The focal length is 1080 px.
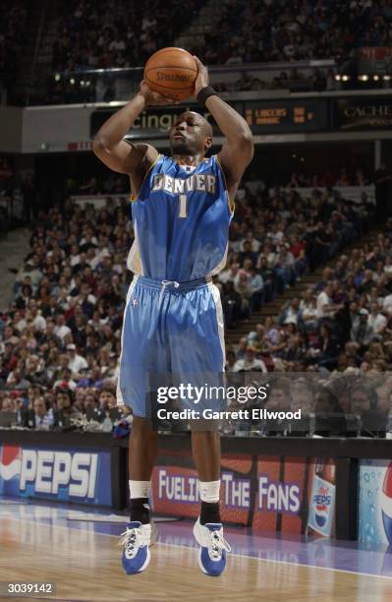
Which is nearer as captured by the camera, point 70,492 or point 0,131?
point 70,492

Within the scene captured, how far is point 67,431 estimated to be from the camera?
13594 millimetres

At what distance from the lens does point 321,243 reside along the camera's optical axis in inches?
766

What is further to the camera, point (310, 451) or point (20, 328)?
point (20, 328)

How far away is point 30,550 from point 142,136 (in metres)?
14.3

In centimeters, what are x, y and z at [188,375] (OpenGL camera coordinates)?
(-4, -41, -591)

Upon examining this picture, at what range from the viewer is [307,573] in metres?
7.75

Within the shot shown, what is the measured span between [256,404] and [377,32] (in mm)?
13281

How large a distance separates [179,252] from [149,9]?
22.3 metres

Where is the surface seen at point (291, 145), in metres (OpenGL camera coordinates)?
(2.39, 3.91, -27.16)

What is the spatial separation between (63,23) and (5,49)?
5.65ft

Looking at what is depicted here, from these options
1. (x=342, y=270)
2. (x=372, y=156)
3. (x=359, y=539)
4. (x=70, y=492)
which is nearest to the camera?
(x=359, y=539)

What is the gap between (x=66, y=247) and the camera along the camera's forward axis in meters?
22.7

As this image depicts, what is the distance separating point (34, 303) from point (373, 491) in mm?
11347

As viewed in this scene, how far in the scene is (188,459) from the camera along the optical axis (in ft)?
39.1

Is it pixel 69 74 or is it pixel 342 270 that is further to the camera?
pixel 69 74

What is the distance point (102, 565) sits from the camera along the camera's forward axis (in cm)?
801

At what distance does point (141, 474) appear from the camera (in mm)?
6102

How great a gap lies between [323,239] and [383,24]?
5606 mm

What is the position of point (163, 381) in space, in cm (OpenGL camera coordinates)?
(-18, -45, -603)

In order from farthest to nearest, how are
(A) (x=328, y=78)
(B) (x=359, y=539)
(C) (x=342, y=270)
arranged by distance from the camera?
1. (A) (x=328, y=78)
2. (C) (x=342, y=270)
3. (B) (x=359, y=539)

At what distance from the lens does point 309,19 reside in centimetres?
2362

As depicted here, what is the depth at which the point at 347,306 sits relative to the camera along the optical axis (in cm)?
1557
